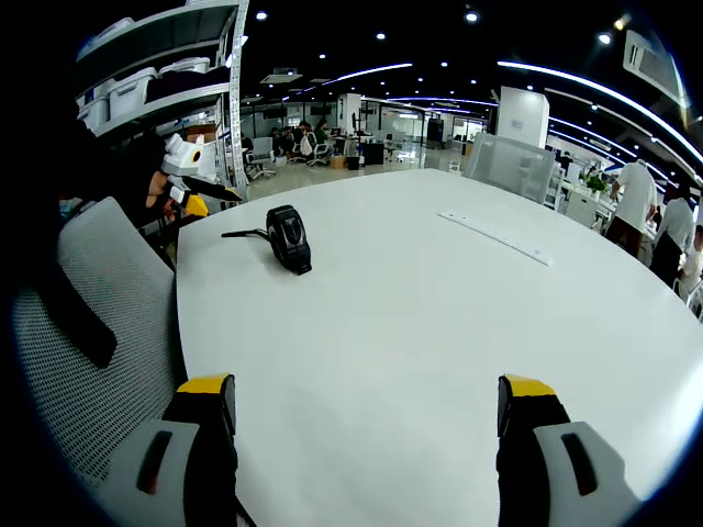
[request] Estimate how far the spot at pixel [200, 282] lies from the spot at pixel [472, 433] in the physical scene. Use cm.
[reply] 42.0cm
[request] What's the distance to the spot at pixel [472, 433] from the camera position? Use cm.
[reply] 15.1cm
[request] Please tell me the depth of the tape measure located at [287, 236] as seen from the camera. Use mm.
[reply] 328mm
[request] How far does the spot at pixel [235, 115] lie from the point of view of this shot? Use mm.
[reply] 834mm
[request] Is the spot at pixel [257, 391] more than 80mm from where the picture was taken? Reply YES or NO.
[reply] YES
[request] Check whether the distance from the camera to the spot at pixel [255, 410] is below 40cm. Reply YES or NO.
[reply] YES
